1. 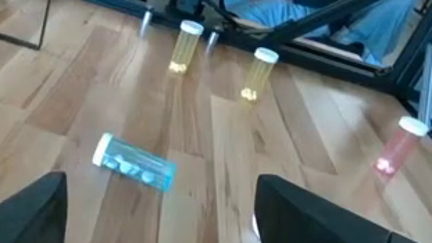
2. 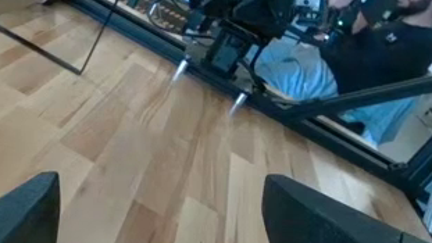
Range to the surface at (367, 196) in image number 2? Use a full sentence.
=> From the lens, the surface at (367, 196) in image number 2 is about 69.5 cm away.
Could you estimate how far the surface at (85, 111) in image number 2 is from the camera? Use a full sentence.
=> The scene depth at the surface at (85, 111) in image number 2 is 45.2 cm.
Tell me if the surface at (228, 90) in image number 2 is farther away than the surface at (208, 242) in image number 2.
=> yes
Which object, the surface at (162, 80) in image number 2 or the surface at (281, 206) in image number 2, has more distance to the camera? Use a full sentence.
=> Out of the surface at (162, 80) in image number 2 and the surface at (281, 206) in image number 2, the one further from the camera is the surface at (162, 80) in image number 2.
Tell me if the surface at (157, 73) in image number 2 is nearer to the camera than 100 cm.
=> yes
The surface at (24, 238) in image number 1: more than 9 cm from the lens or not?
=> no
